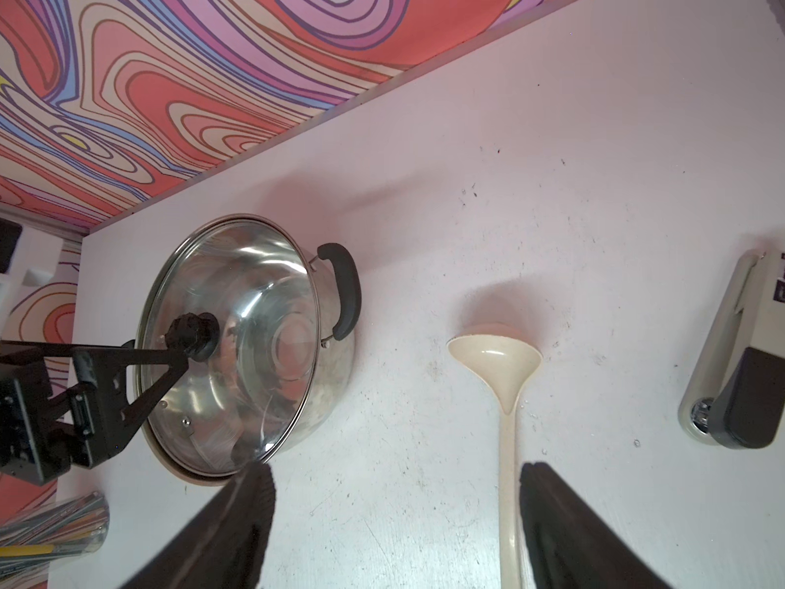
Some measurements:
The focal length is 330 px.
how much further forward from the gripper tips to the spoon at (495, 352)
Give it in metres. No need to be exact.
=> 0.20 m.
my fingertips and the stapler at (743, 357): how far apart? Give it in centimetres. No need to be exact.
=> 28 cm.
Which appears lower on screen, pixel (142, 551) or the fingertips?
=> Pixel (142, 551).
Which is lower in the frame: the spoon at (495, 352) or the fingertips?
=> The fingertips.
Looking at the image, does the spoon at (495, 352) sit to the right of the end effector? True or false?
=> True.
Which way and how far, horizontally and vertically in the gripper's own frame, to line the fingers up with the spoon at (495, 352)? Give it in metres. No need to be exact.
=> 0.09 m to the right, 0.11 m down.
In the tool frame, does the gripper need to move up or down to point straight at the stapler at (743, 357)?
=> Down.
